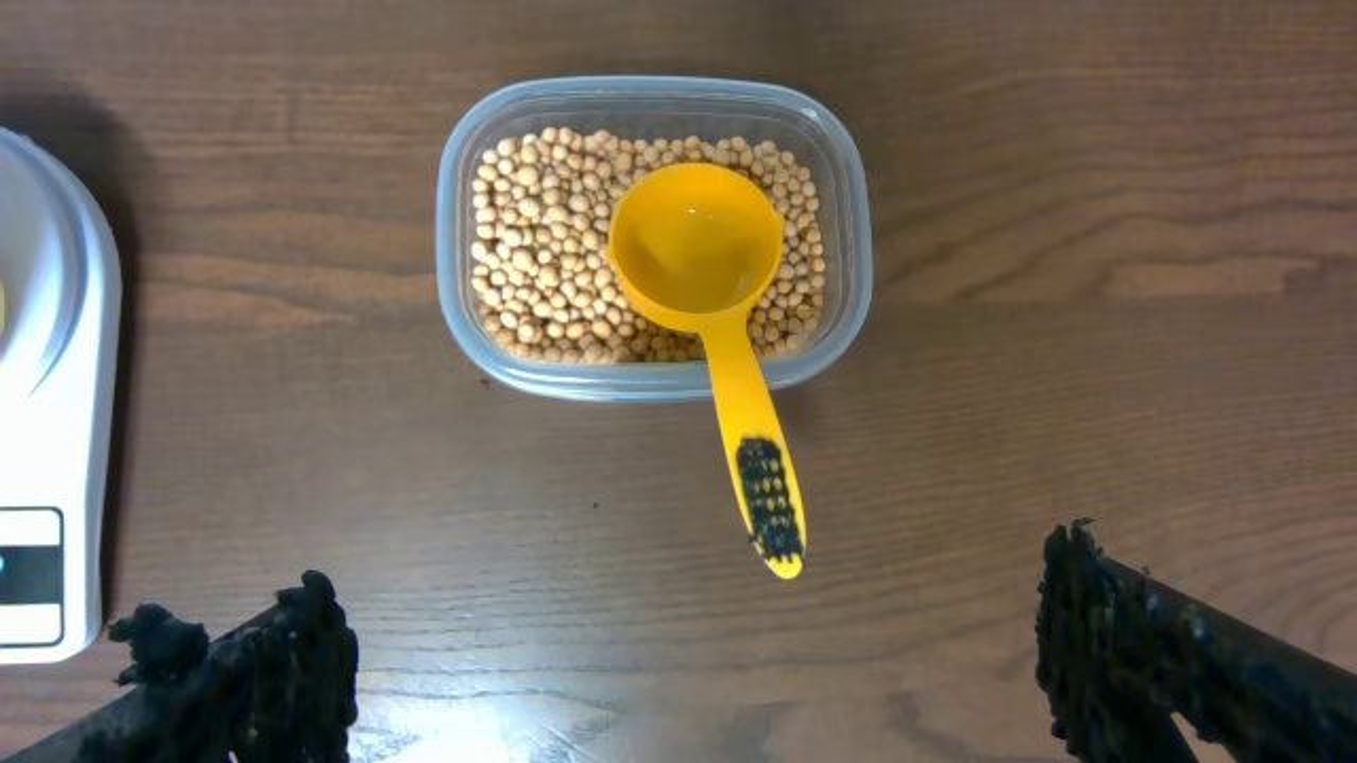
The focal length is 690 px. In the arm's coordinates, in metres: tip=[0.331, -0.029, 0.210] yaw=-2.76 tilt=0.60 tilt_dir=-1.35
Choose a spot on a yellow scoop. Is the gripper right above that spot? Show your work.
Yellow scoop: at (694, 251)
Where the gripper would land: (620, 532)
Error right in the picture ~ 0.025 m
Error up in the picture ~ 0.113 m
Picture right, in the arm's axes = (cos(yaw), sin(yaw)) = (cos(-2.76), sin(-2.76)) = (-0.928, -0.372)
Picture up, in the arm's axes = (-sin(yaw), cos(yaw)) = (0.372, -0.928)
Move = error right * picture right + error up * picture up = 0.025 * (-0.928, -0.372) + 0.113 * (0.372, -0.928) = (0.019, -0.114) m
Goal = tip + move = (0.331, -0.029) + (0.019, -0.114) = (0.350, -0.143) m
Length of the move = sqrt(0.019**2 + (-0.114)**2) = 0.116 m
Lined up (within 0.02 m)? 0.116 >= 0.02, so no
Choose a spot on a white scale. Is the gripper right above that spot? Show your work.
White scale: at (58, 255)
Where the gripper would land: (620, 532)
Error right in the picture ~ -0.223 m
Error up in the picture ~ 0.108 m
Picture right, in the arm's axes = (cos(yaw), sin(yaw)) = (cos(-2.76), sin(-2.76)) = (-0.928, -0.372)
Picture up, in the arm's axes = (-sin(yaw), cos(yaw)) = (0.372, -0.928)
Move = error right * picture right + error up * picture up = -0.223 * (-0.928, -0.372) + 0.108 * (0.372, -0.928) = (0.247, -0.017) m
Goal = tip + move = (0.331, -0.029) + (0.247, -0.017) = (0.578, -0.046) m
Length of the move = sqrt(0.247**2 + (-0.017)**2) = 0.248 m
Lined up (within 0.02 m)? 0.248 >= 0.02, so no
